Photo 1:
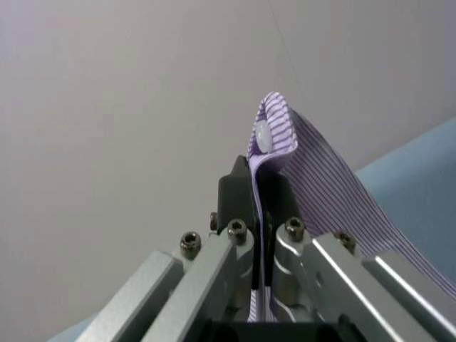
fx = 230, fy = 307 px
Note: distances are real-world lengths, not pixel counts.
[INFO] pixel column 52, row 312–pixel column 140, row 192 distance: 53.3 centimeters
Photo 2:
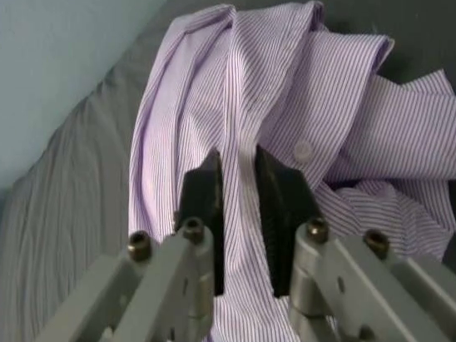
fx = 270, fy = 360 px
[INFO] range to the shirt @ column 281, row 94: 16.5 centimeters
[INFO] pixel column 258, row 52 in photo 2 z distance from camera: 17.9 centimeters
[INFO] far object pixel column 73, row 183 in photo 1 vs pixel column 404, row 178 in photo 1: pixel column 73, row 183 in photo 1
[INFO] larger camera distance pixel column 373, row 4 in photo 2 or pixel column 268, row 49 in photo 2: pixel column 373, row 4 in photo 2
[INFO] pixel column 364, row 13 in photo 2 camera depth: 25.3 centimeters
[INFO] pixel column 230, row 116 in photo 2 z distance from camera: 16.8 centimeters
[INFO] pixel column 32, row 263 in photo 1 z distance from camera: 87.4 centimeters
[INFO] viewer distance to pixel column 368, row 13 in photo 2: 25.2 centimeters
